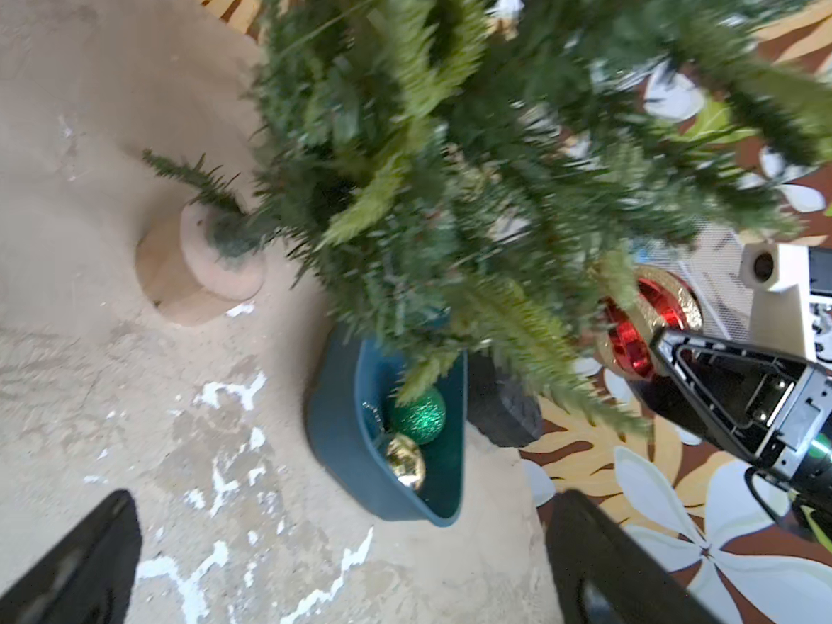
Prompt: how far in front of the tool tip is the green ornament at 417,418, along the approach
(A) 280 millimetres
(B) 521 millimetres
Response: A

Prompt: How far left or right of the fingertips is the green ornament at 417,418?
(A) 69 millimetres right
(B) 69 millimetres left
Response: A

